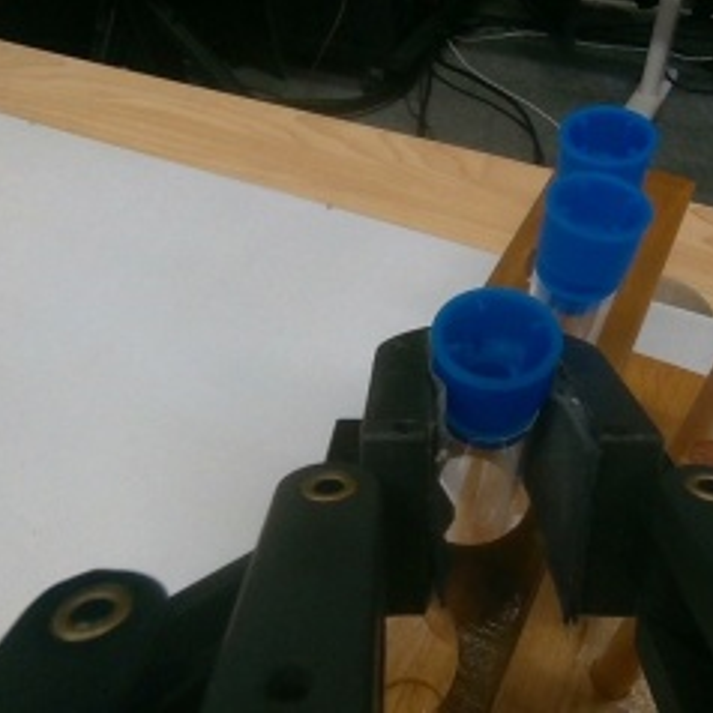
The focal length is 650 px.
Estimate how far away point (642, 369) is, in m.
0.21
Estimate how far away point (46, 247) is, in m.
0.29
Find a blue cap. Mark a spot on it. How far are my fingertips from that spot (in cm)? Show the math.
Where the fingertips would meet: pixel (469, 390), depth: about 11.2 cm
Blue cap: pixel (495, 331), depth: about 8.7 cm
Forward = object depth - fingertip depth = 8.7 - 11.2 = -2.5 cm
Right of the fingertips: about 0.1 cm
Down from the fingertips: about -0.9 cm
Distance = sqrt(forward^2 + right^2 + down^2) = sqrt((-2.5)^2 + 0.1^2 + (-0.9)^2) = 2.7 cm
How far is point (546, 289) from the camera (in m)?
0.09
